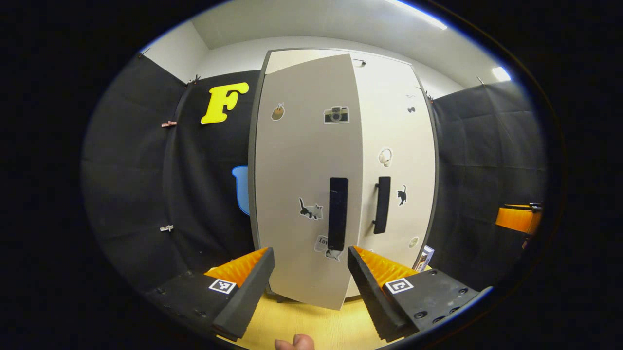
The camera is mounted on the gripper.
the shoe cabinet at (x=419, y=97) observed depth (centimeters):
30.9
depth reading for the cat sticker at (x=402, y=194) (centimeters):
29.1
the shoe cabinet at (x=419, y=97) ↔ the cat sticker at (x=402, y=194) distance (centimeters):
32.3
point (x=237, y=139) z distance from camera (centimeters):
77.9
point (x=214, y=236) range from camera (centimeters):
74.4
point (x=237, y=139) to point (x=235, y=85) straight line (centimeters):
45.0
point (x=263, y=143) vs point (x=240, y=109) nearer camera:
point (x=263, y=143)
